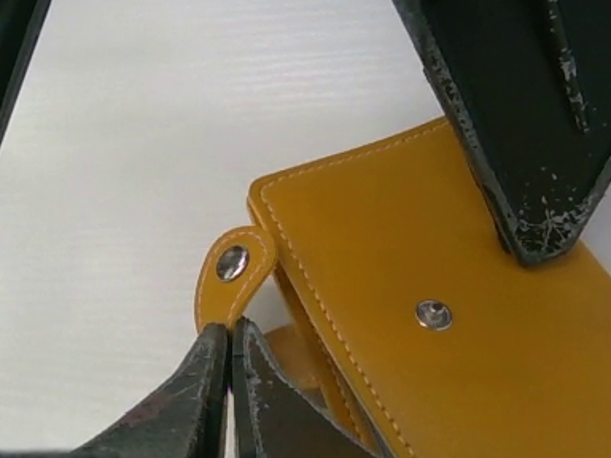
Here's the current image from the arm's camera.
Query: Could you estimate how far the spot at <393, 360> is from the camera? In cm, please.
Result: Approx. 14.3 cm
Query: Could you estimate how far the spot at <441, 399> is from the camera? In cm, please.
Result: Approx. 13.9 cm
Query: Could you estimate how far the spot at <587, 201> is from the camera? In cm, please.
Result: Approx. 14.7 cm
Query: Could you estimate how far the spot at <549, 163> is from the camera? In cm, please.
Result: Approx. 14.0 cm
